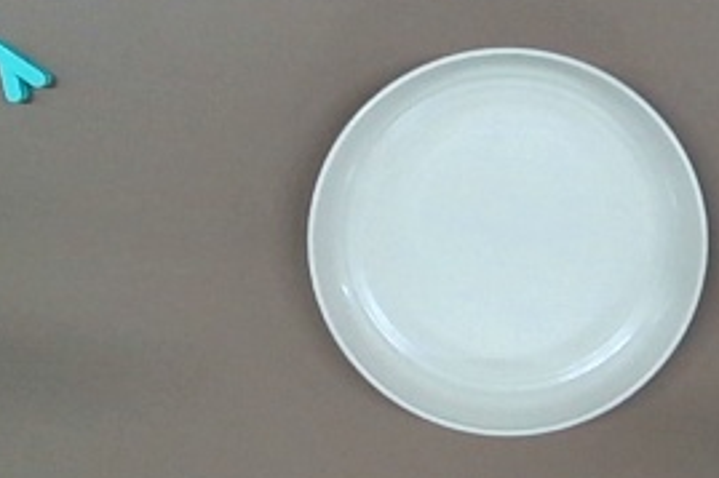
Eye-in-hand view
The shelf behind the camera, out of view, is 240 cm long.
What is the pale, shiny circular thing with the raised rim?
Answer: It's a plate.
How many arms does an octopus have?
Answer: Eight arms
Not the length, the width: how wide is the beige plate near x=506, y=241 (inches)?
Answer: 7.9 inches.
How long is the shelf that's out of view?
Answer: 240 cm
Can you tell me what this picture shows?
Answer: An empty, pale round plate sits on a plain brownish-grey surface, with the tips of something turquoise poking in at the upper left.
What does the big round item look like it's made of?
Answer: It looks like glazed ceramic or a smooth, glossy plastic.
